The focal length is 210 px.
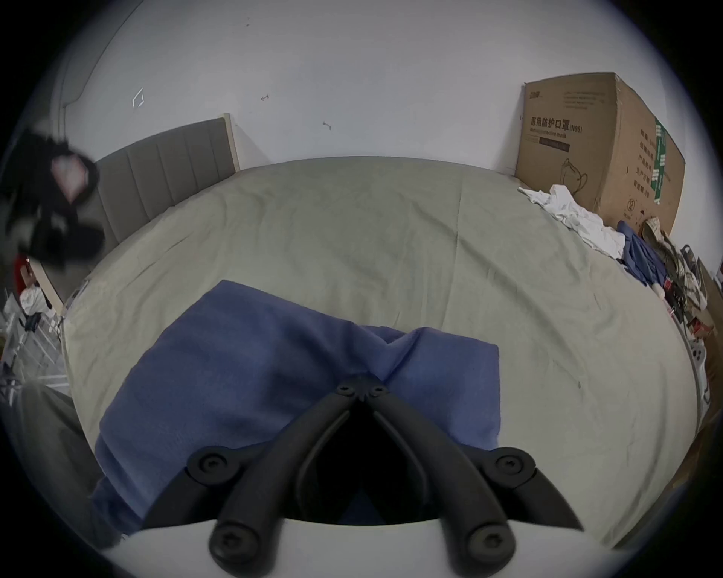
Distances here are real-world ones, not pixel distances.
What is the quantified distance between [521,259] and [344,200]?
0.311 m

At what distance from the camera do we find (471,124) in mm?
690

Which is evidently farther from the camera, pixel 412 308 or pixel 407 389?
pixel 412 308

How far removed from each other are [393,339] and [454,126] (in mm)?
1035

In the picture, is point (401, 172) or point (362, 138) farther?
point (362, 138)

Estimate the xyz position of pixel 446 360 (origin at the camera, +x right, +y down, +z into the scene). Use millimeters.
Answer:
(53, 44, 122)

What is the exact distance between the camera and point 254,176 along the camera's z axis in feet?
2.348

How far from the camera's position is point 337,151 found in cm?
91.3

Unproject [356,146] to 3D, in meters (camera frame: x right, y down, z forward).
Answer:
(-0.021, -0.689, 0.881)

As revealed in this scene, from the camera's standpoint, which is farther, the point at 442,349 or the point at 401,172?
the point at 401,172

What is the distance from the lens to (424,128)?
2.491 ft

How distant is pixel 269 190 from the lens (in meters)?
0.490

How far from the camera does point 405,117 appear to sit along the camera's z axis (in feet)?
2.438

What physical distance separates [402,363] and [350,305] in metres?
0.074

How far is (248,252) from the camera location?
25.6 centimetres

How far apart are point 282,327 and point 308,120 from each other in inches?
43.82

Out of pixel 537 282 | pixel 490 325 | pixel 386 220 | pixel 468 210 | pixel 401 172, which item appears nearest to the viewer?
pixel 490 325

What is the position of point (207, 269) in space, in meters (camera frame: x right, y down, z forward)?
(-0.202, -0.026, 0.234)

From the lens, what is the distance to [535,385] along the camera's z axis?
0.114 metres

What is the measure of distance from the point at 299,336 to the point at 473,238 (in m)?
0.254

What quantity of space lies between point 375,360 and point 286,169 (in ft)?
2.774

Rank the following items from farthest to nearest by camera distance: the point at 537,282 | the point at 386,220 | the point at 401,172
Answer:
1. the point at 401,172
2. the point at 386,220
3. the point at 537,282

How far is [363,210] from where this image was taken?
13.09 inches
